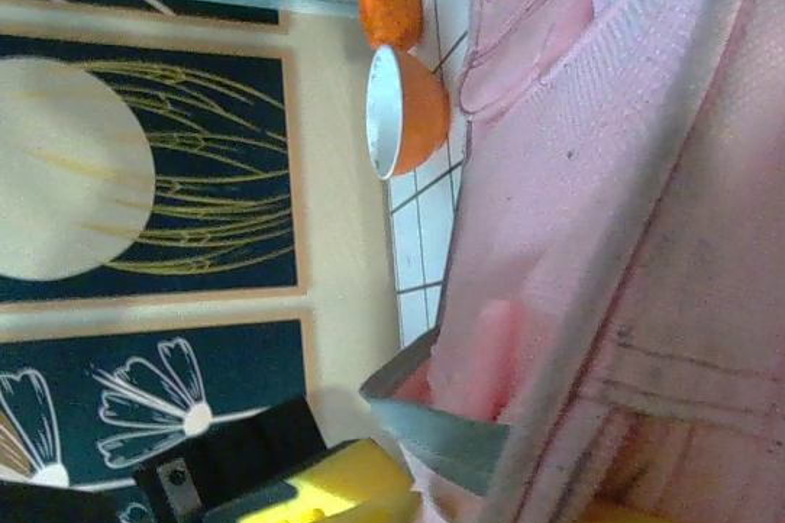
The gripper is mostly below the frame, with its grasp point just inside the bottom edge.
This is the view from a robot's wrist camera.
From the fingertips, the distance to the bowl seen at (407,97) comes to 0.435 m.
